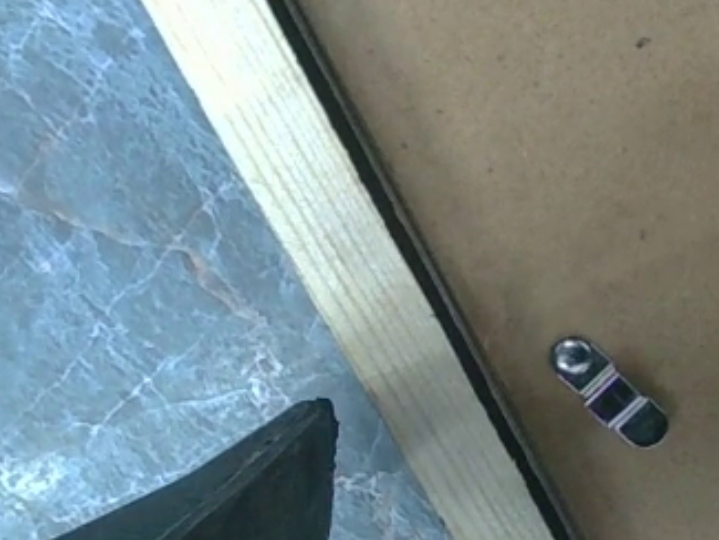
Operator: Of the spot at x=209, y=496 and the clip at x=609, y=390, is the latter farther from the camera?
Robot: yes
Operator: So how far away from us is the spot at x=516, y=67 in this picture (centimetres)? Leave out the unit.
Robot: 14.2
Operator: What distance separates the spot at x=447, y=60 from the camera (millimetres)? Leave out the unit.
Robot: 144
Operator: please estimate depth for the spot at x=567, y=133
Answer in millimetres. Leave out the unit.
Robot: 144
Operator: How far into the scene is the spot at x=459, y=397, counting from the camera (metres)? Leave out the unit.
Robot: 0.154
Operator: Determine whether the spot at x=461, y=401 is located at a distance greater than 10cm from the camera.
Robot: yes
